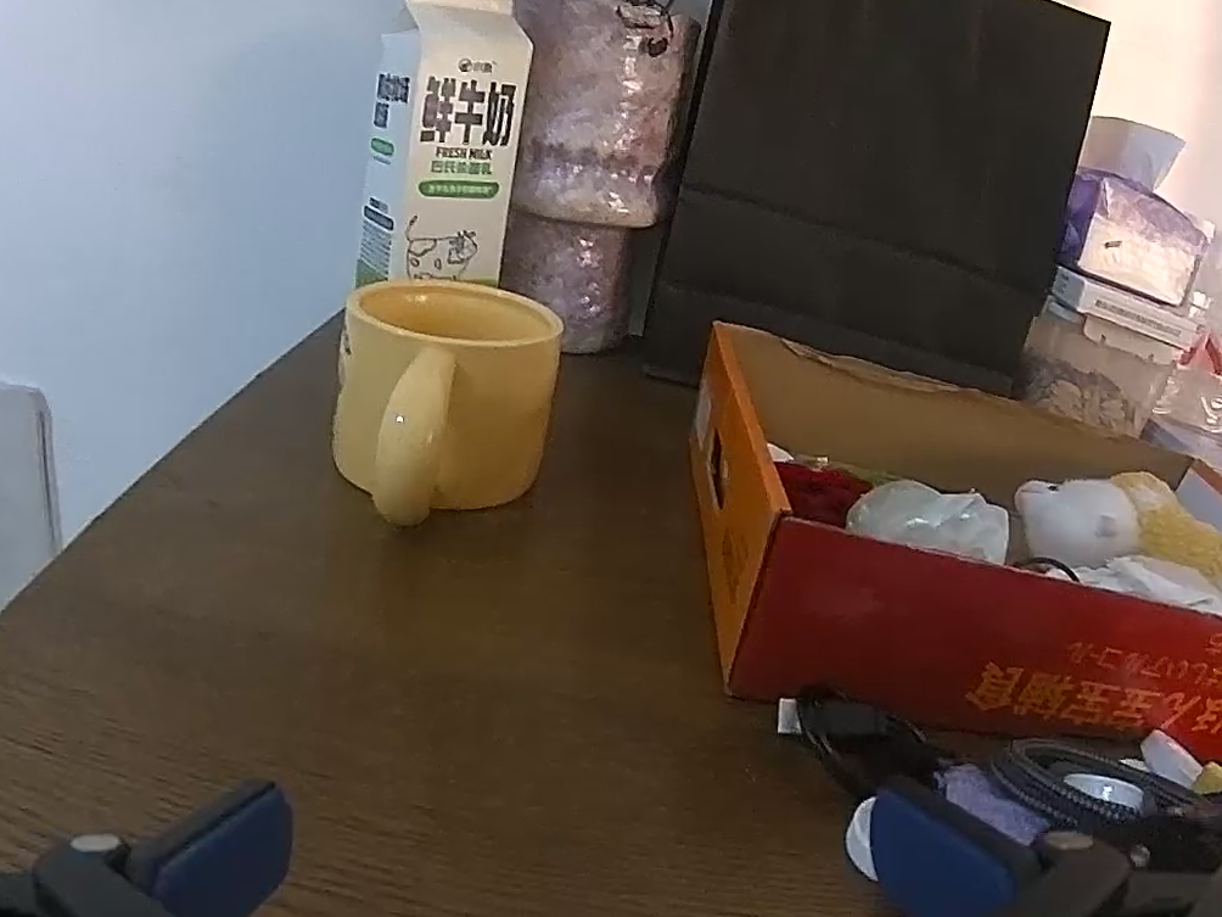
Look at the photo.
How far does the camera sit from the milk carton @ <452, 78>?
18.4 in
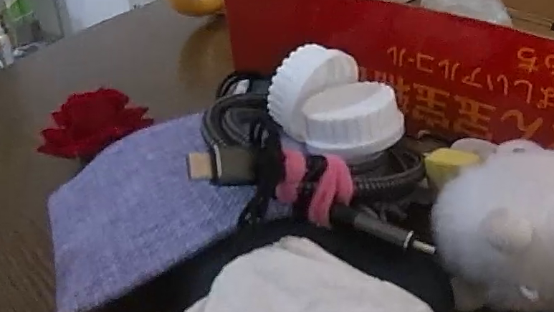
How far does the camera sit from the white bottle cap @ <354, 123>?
7.8 in
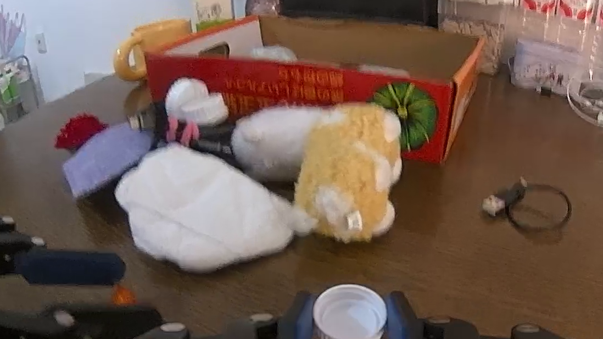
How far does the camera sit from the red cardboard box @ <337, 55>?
21.5 in
